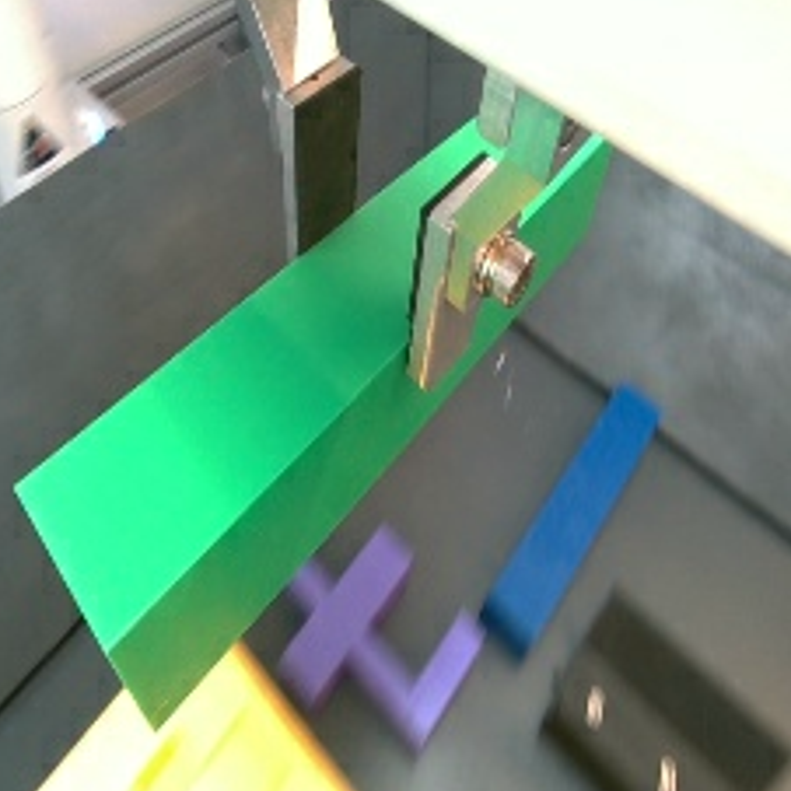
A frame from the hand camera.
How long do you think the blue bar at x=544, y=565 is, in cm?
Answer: 19.8
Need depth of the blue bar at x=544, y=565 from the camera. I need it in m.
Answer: 0.384
